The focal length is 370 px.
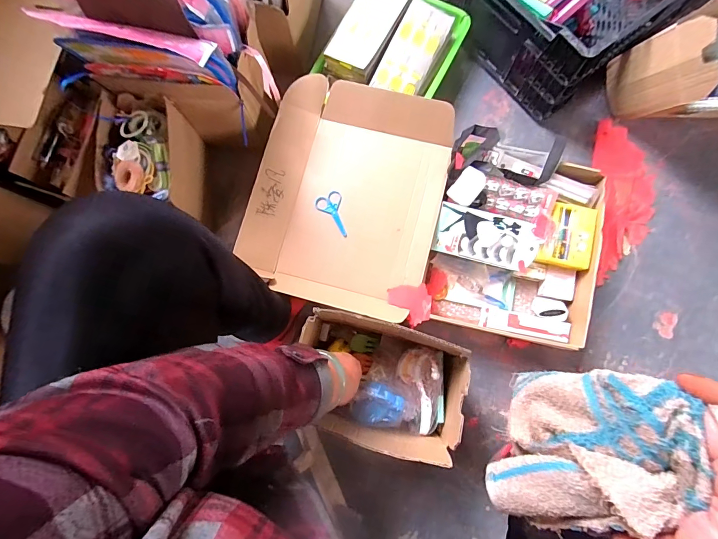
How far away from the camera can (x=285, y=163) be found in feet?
2.298

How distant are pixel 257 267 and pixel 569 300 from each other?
1.877 feet

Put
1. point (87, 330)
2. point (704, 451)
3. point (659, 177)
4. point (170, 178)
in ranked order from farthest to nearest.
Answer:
point (659, 177)
point (170, 178)
point (87, 330)
point (704, 451)

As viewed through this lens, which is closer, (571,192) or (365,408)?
(365,408)

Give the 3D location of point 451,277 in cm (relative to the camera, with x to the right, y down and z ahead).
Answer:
(18.2, 1.5, 73.5)

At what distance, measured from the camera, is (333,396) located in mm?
436

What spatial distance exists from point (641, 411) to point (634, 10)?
3.328 feet

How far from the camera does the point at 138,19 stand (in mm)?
478

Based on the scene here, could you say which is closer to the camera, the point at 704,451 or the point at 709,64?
the point at 704,451

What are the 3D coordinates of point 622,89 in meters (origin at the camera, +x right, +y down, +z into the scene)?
(0.525, -0.358, 0.748)

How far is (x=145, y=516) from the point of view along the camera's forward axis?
18.0 cm

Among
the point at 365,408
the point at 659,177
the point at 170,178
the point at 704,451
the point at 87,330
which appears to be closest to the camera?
the point at 704,451

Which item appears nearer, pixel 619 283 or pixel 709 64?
pixel 709 64

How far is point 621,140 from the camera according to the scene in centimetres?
77.3

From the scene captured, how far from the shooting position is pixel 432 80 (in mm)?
754

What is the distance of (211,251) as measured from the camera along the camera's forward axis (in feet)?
1.214

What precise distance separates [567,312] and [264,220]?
578 mm

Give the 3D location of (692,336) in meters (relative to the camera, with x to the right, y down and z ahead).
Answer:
(0.627, 0.126, 0.705)

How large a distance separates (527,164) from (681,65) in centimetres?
27.8

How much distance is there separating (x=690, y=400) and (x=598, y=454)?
2.20 inches

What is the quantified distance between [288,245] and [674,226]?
766 millimetres

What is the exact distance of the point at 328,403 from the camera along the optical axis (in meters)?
0.427

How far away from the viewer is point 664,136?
0.783 meters
